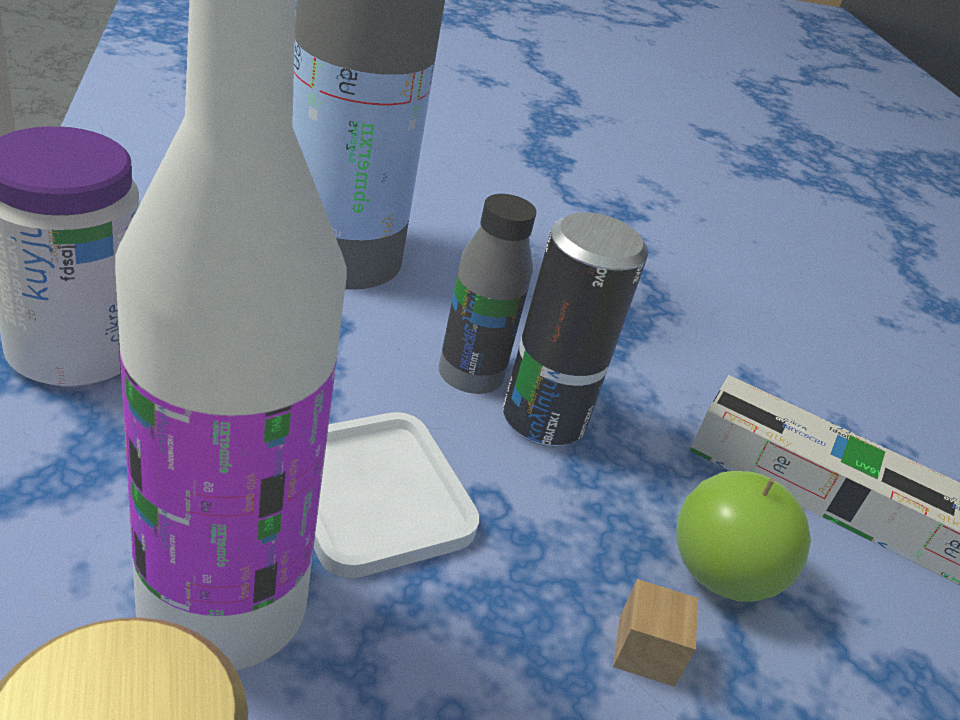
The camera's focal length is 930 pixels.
Q1. Give me the range from the camera to the cube at (656,633).
A1. about 16.6 inches

Q2. Give me the range from the camera to the spot at pixel (449,46).
A2. about 41.3 inches

Q3. Give me the range from the camera to the tray at (388,498).
A3. about 19.4 inches

Q4. Give me the range from the camera to the bottle at (489,296).
A4. about 21.0 inches

Q5. Give me the range from the camera to the jar at (62,252).
A5. about 18.0 inches

Q6. Give me the range from the camera to the spot at pixel (380,133).
A6. about 22.5 inches

Q7. Of the spot at pixel (826,94) and the spot at pixel (750,0), which is a longer way from the camera?
A7. the spot at pixel (750,0)

